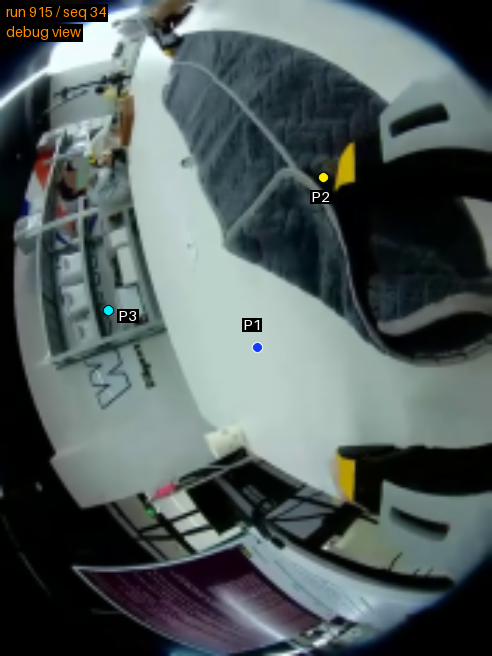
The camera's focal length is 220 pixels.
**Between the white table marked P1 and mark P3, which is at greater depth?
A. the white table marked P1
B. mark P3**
B. mark P3

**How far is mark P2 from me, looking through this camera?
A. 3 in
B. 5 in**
B. 5 in

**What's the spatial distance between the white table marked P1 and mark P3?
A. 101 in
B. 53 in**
A. 101 in

